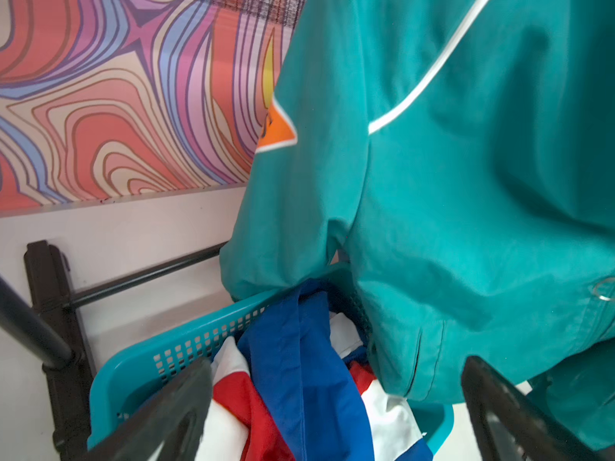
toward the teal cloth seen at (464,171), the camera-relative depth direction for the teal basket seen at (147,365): closer
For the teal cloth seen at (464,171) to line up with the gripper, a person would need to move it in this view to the left.
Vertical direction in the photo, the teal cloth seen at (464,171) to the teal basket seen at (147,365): down.
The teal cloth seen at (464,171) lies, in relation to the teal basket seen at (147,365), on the right side of it in the image.
